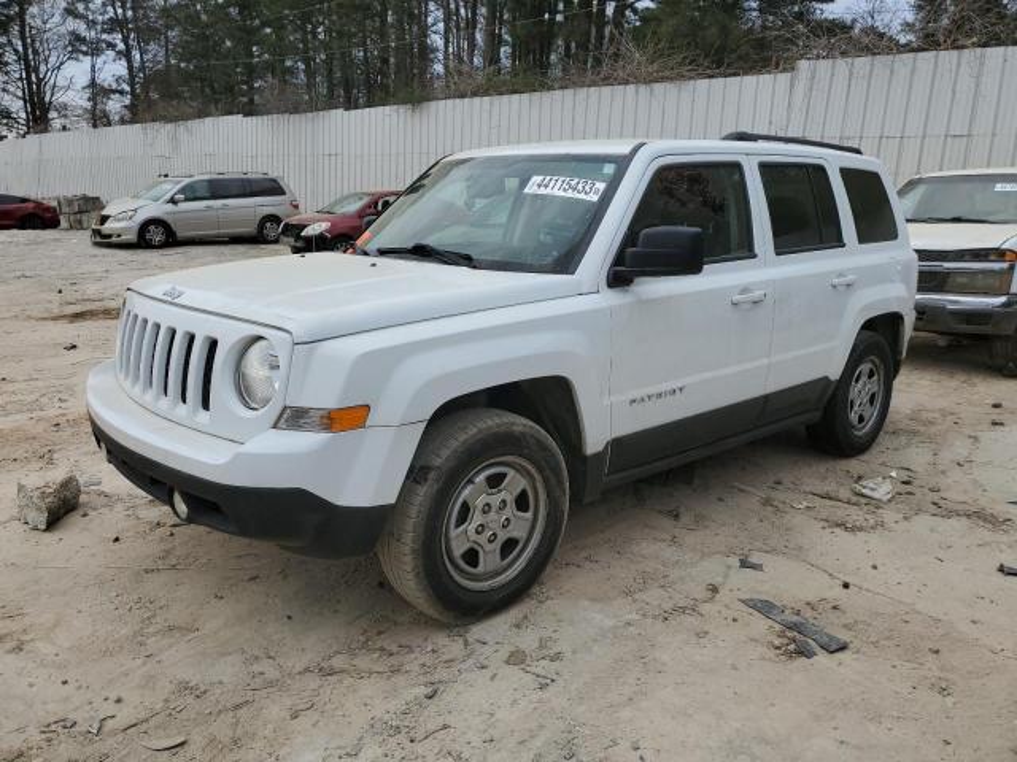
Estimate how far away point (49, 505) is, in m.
4.277
